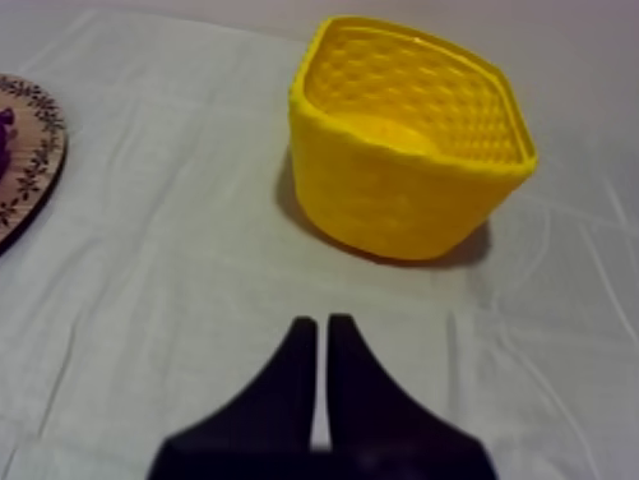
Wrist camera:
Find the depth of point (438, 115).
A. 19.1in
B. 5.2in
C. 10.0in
A
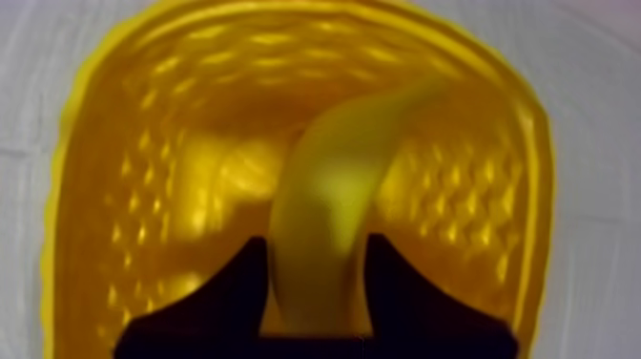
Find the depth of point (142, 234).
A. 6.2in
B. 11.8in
A
